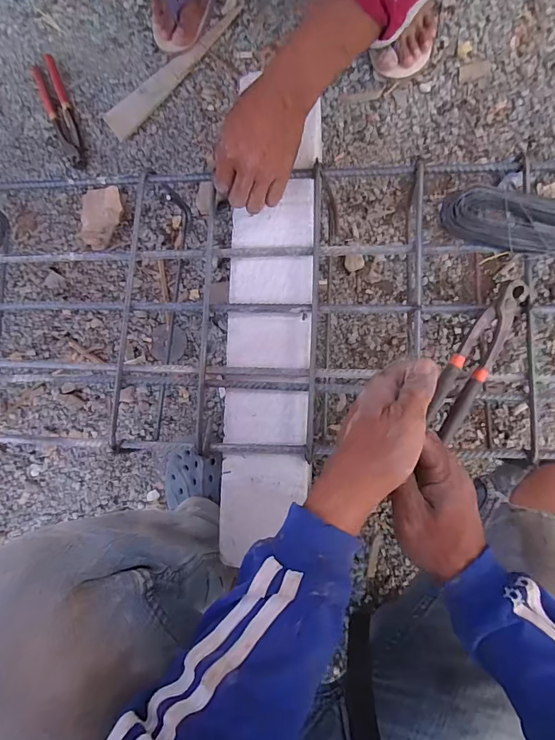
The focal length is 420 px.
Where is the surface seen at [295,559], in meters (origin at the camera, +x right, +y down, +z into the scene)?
(0.011, 0.121, 0.270)

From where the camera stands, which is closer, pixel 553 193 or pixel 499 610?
pixel 499 610

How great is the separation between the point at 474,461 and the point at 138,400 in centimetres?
55.5

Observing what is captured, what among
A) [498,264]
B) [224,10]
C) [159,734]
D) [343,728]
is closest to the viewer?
[159,734]

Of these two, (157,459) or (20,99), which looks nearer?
(157,459)

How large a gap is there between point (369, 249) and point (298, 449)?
243 millimetres

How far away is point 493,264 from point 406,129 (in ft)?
0.877

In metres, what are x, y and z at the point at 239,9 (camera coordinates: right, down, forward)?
(-0.067, -0.635, 0.745)

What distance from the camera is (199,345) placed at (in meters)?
0.727

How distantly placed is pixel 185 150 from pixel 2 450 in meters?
0.614

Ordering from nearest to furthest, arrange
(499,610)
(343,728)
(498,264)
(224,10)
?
(499,610)
(343,728)
(498,264)
(224,10)

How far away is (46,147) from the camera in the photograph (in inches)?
30.54

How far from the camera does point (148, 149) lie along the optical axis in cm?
75.0

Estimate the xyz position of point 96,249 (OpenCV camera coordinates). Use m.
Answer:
(-0.316, -0.211, 0.738)

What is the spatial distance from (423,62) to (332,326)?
1.460 feet

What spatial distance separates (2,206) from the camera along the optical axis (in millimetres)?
771

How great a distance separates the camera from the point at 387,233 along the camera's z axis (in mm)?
696

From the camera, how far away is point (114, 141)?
0.755 metres

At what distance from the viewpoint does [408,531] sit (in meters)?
0.314

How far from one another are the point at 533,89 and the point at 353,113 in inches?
11.22

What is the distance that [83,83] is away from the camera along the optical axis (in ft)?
2.535

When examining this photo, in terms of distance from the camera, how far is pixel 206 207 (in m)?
0.730

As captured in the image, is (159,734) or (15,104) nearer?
(159,734)
